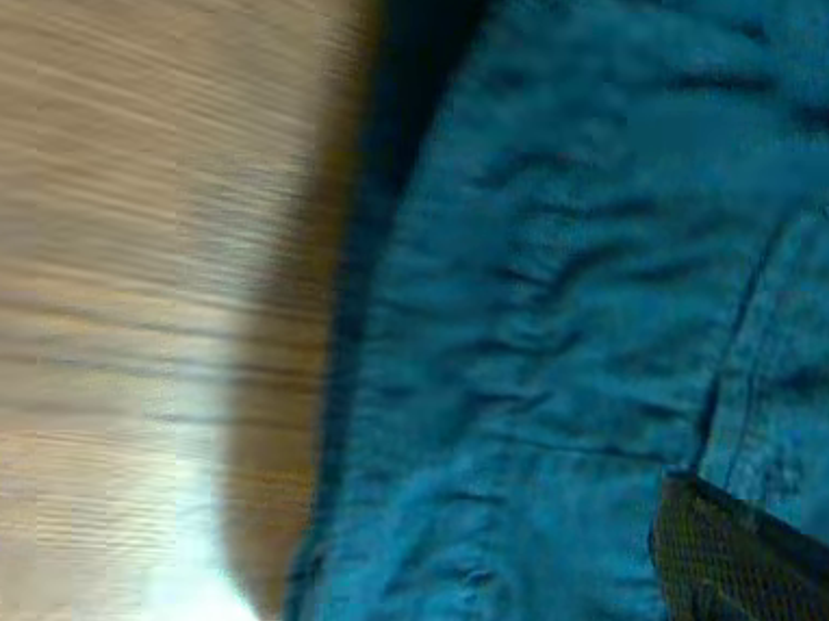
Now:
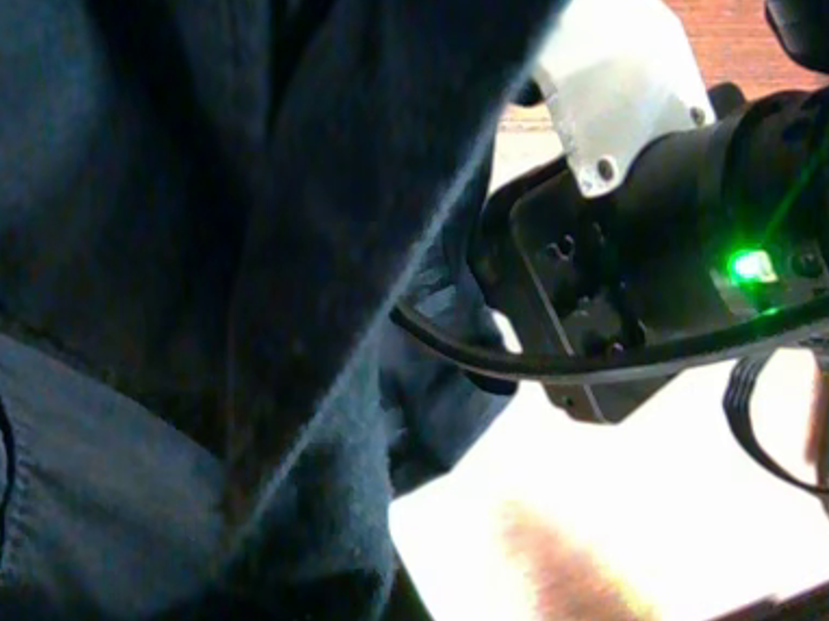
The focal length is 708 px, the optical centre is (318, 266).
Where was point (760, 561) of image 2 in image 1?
out of view
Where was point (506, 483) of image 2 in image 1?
out of view
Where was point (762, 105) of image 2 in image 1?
moved
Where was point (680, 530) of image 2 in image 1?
out of view
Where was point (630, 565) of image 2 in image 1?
out of view
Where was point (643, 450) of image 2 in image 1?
out of view
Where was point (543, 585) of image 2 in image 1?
out of view
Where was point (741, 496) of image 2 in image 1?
out of view
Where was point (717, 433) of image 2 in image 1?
out of view
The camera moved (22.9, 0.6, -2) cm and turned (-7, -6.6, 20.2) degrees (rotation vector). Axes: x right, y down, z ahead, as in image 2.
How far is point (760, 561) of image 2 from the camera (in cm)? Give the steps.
Same point in image 1: out of view, so can't triangulate
Depth ~ 43.8 cm
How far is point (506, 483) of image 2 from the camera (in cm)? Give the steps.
Same point in image 1: out of view, so can't triangulate
Depth ~ 33.9 cm
